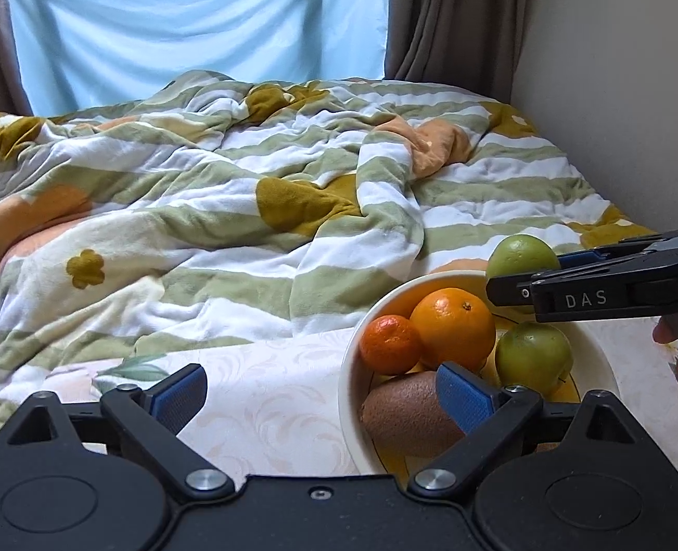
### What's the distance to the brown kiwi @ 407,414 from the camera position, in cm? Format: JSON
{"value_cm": 19.8}

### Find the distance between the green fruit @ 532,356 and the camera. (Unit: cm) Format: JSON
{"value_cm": 21.5}

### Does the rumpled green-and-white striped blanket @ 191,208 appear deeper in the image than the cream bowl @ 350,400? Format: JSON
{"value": true}

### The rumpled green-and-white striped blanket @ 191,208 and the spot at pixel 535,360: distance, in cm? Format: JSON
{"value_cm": 54.5}

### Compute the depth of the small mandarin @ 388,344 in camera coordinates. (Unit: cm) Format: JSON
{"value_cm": 22.1}

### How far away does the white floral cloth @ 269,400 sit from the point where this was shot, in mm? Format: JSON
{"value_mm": 242}

